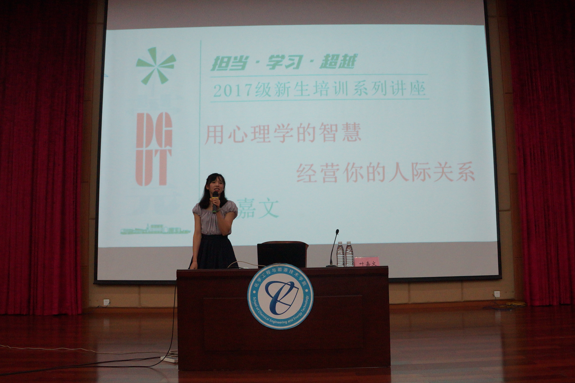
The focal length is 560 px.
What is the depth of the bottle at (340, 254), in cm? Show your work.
Opposite edges: (340, 241), (341, 266)
True size ≈ 20.5 cm
Size in the image = √((341 - 340)² + (266 - 241)²) = 25 px
Distance = focal length × true size / size in the image = 560 × 20.5 / 25 = 459.2 cm
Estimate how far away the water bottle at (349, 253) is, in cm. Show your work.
Opposite edges: (349, 241), (350, 266)
True size ≈ 20.7 cm
Size in the image = √((350 - 349)² + (266 - 241)²) = 25 px
Distance = focal length × true size / size in the image = 560 × 20.7 / 25 = 463.7 cm
